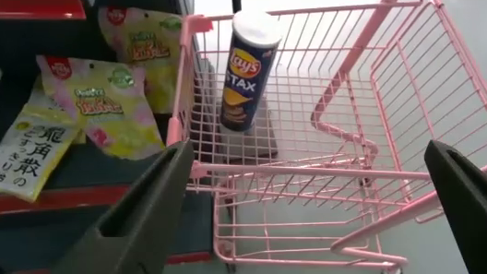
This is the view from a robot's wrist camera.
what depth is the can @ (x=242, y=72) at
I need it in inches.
17.0 inches

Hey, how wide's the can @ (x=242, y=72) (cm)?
6.3 centimetres

